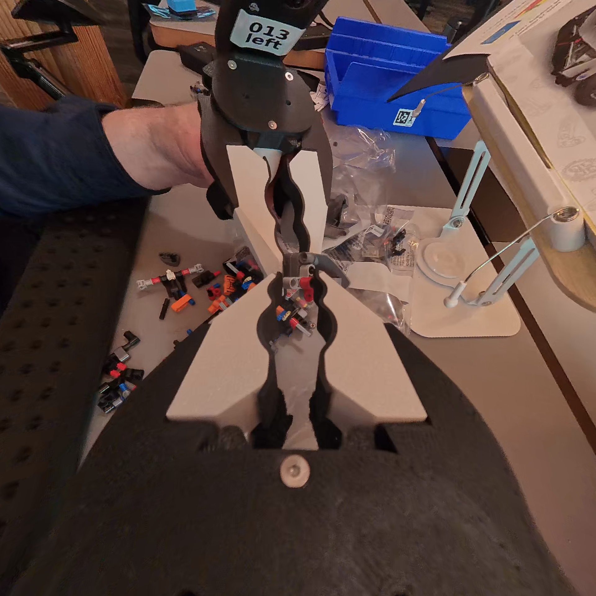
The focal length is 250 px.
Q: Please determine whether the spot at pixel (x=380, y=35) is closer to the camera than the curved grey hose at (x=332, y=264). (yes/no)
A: no
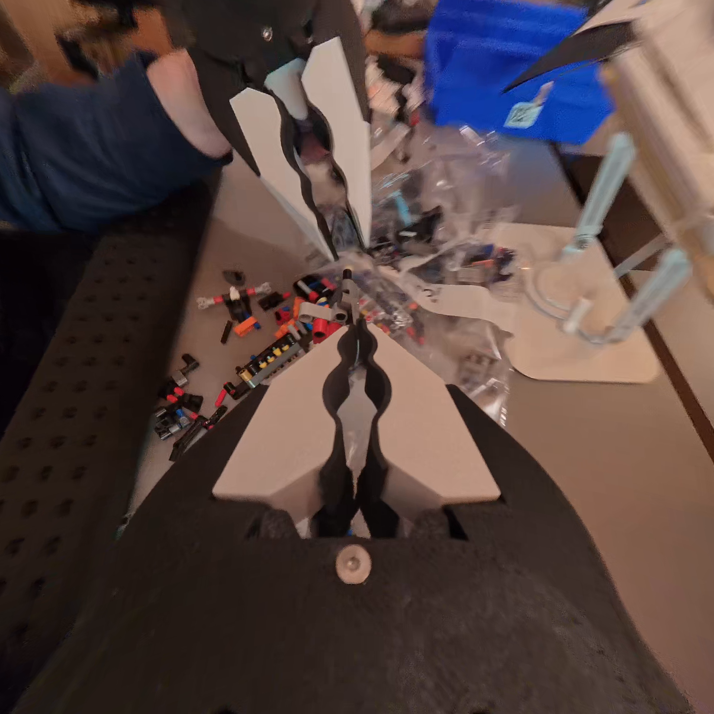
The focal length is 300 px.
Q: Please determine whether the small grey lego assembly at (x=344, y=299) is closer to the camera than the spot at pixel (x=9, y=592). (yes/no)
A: yes
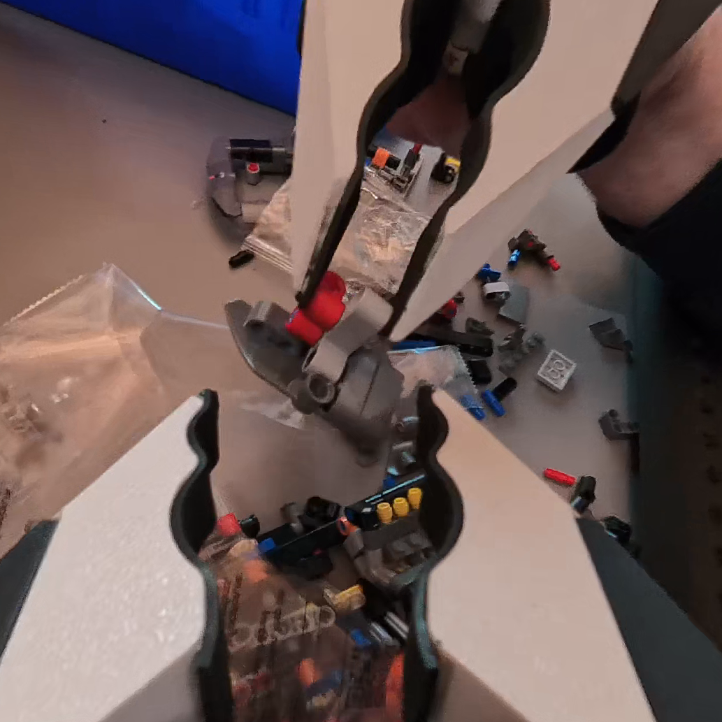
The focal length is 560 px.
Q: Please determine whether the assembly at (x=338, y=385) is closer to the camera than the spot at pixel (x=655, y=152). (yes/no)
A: yes
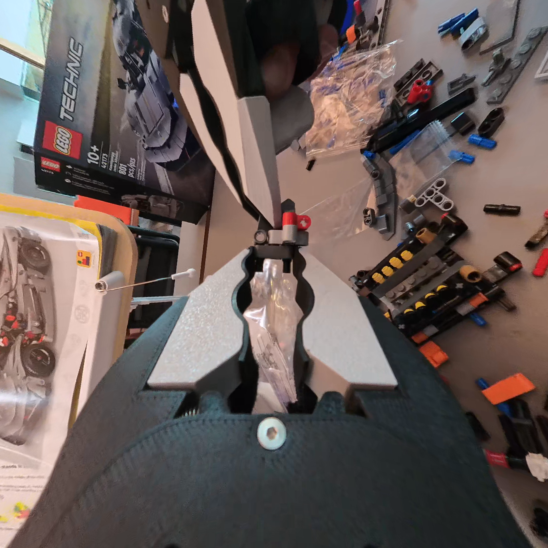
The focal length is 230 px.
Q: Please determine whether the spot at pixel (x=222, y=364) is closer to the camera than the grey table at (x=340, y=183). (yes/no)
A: yes
